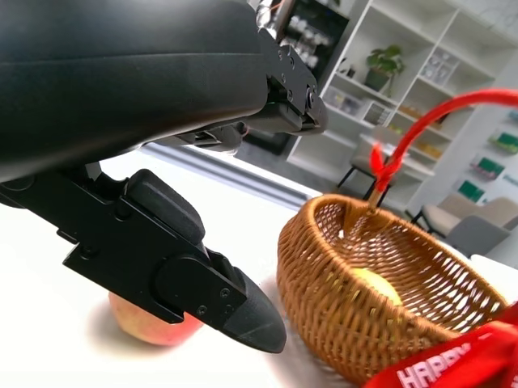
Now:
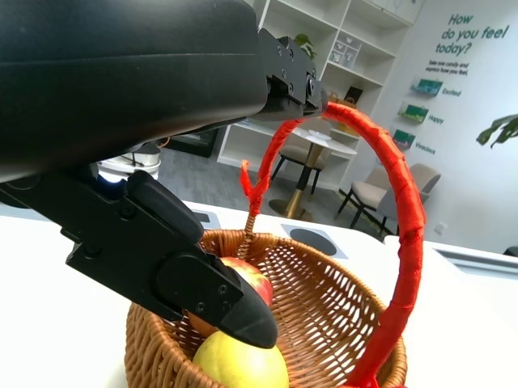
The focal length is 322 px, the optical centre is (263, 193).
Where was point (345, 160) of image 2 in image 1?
[417, 181]
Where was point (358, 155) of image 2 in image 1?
[433, 177]
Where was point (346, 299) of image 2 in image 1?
[453, 286]
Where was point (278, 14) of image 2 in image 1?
[373, 24]
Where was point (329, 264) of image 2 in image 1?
[440, 250]
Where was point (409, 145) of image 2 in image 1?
[495, 175]
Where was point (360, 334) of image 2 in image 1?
[466, 320]
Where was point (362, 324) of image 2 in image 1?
[468, 311]
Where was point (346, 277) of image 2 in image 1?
[457, 264]
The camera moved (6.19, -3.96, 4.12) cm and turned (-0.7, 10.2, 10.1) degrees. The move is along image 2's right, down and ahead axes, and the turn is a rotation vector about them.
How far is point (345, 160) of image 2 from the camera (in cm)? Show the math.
Same point in image 1: (417, 181)
Lens distortion: small
Without the rotation = (417, 181) rotated by (0.7, -10.2, -10.1) degrees = (347, 158)
Disparity in x = 347 - 345 = 2 px, too small to triangulate
Depth: about 400.8 cm
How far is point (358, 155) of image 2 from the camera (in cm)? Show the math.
Same point in image 1: (433, 177)
Lens distortion: small
Without the rotation = (433, 177) rotated by (0.7, -10.2, -10.1) degrees = (361, 152)
Disparity in x = 361 - 358 = 3 px, too small to triangulate
Depth: about 390.6 cm
